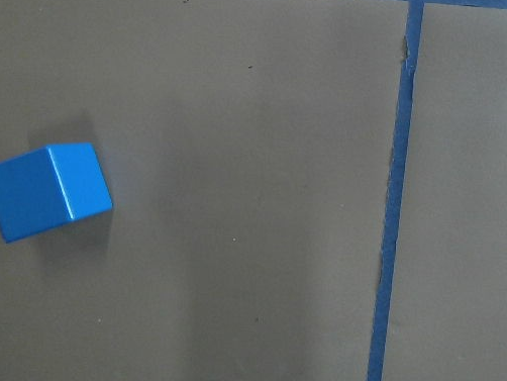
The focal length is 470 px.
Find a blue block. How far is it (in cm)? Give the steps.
Pixel: (53, 186)
Edge pixels: (34, 151), (58, 225)
Size in the image = sqrt((58 - 34)**2 + (225 - 151)**2) = 78 px
True size ~ 4.8 cm
Depth = focal length * true size / size in the image = 470 * 4.8 / 78 = 28.9 cm
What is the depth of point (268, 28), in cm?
32.4
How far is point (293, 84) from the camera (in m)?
0.324
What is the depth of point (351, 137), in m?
0.321
